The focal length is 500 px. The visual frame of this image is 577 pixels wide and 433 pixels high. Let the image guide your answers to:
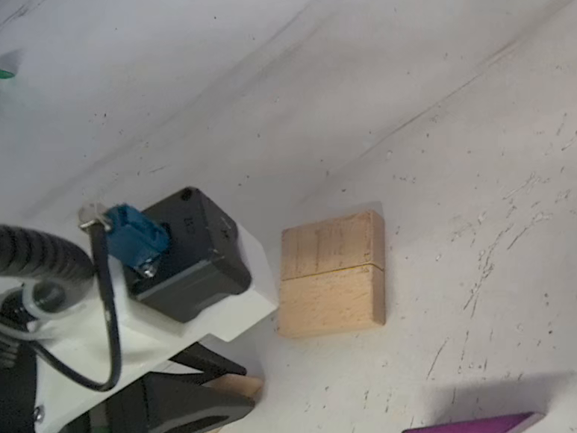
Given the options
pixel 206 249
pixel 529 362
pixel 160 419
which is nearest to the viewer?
pixel 206 249

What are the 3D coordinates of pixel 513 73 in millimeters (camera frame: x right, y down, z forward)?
(125, -76, 271)

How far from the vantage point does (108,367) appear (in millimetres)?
198

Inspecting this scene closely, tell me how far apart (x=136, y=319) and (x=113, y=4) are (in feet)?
1.441

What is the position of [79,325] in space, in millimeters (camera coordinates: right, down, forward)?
(-65, 35, 190)

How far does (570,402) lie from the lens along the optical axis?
0.630 feet

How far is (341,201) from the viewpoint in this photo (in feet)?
1.031

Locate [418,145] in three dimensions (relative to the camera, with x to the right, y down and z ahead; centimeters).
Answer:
(7.6, -3.9, 29.4)

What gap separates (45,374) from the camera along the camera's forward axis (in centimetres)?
21.9

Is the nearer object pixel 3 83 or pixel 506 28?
pixel 506 28

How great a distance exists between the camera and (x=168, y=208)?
0.641ft

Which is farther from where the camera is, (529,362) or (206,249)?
(529,362)

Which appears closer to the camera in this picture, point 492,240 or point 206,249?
point 206,249

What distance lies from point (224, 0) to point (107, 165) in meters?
0.155

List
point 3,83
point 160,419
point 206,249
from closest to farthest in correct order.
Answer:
point 206,249 → point 160,419 → point 3,83

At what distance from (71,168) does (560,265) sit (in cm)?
41.8

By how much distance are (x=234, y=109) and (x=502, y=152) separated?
0.211 metres

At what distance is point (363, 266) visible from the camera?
0.269 m

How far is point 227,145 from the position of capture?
394 millimetres

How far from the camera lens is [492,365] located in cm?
22.0

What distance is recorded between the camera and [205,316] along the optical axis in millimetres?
197

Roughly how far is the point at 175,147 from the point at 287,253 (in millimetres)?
160

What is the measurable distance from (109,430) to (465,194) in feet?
0.634
